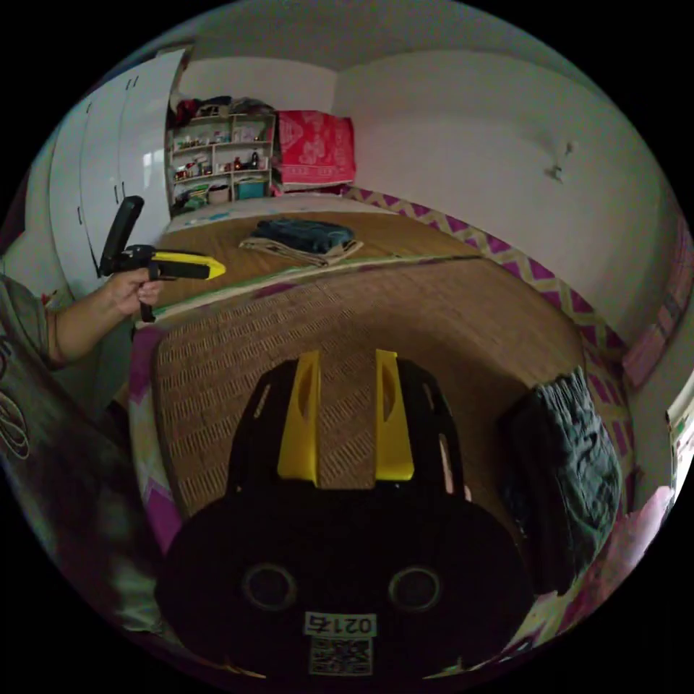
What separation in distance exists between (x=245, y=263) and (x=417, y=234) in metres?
1.29

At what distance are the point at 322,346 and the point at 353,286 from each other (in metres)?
0.32

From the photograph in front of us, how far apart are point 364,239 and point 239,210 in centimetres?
132.2

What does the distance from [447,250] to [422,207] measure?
0.92m

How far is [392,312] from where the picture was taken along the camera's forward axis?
2.111 feet

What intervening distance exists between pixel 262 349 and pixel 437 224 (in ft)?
6.81

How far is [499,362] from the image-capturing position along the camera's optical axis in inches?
22.23

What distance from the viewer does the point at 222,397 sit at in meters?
0.37

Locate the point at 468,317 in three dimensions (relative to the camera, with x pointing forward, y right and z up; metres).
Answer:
(0.712, 0.462, 0.137)

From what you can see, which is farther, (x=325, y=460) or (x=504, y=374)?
(x=504, y=374)

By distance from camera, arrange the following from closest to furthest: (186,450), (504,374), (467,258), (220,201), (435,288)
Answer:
(186,450)
(504,374)
(435,288)
(467,258)
(220,201)

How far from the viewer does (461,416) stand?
0.42m

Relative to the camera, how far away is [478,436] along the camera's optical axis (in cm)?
38.7

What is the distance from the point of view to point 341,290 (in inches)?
26.88

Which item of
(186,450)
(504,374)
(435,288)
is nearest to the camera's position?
(186,450)

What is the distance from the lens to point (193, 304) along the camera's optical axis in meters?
0.55

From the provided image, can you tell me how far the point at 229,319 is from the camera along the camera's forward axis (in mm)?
518

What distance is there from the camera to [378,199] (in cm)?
208.4

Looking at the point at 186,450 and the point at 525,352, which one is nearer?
the point at 186,450

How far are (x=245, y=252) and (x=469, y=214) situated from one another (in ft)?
6.18

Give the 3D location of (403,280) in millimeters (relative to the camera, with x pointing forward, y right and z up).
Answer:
(810, 226, 303)

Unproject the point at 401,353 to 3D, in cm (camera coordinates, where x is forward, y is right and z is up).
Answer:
(52.7, 13.8, -0.1)

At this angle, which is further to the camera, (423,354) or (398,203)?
(398,203)
